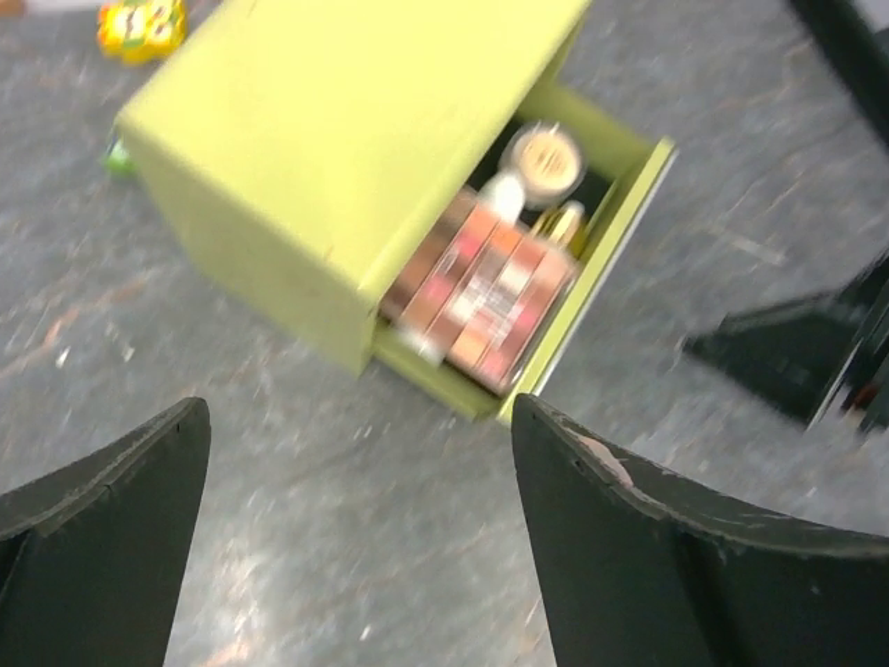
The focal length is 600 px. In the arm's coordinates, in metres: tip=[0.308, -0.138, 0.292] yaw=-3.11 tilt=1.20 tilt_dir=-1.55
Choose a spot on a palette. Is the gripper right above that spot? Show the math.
Palette: pixel (485, 277)
Spot straight below the gripper: (350, 490)
Offset right in the picture ≈ 0.087 m
Offset up in the picture ≈ 0.131 m
Picture right, in the arm's axes = (cos(yaw), sin(yaw)) = (cos(-3.11), sin(-3.11)) = (-1.000, -0.032)
Picture up, in the arm's axes = (-sin(yaw), cos(yaw)) = (0.032, -1.000)
Move = offset right * picture right + offset up * picture up = 0.087 * (-1.000, -0.032) + 0.131 * (0.032, -1.000) = (-0.083, -0.134) m
Target = tip + move = (0.308, -0.138) + (-0.083, -0.134) = (0.225, -0.272) m
Distance to move = sqrt((-0.083)^2 + (-0.134)^2) = 0.158 m
Lined up (within 0.02 m)? 0.158 >= 0.02, so no
